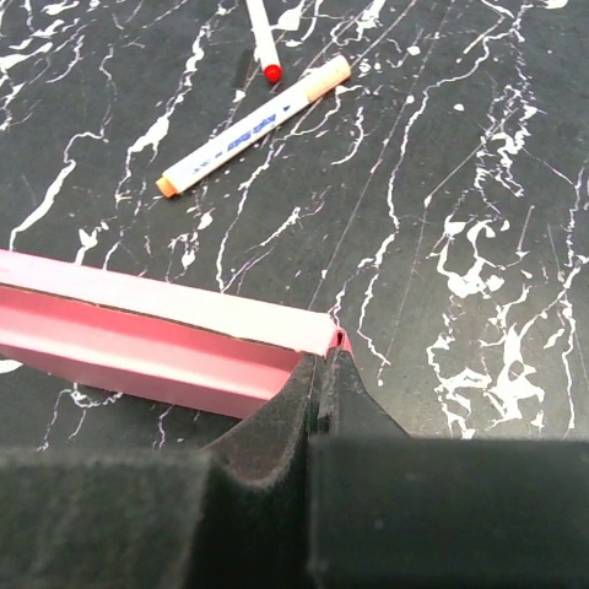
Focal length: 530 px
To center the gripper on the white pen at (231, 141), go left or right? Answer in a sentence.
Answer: With respect to the fingers, the white pen at (231, 141) is located on the left.
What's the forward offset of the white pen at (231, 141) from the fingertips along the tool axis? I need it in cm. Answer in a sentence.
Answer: Along the gripper's pointing direction, the white pen at (231, 141) lies ahead of the fingertips by 15.9 cm.
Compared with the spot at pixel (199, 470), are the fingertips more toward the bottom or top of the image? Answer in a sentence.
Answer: The fingertips are nearer the top of the image than the spot at pixel (199, 470).
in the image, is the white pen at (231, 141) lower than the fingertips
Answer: No.
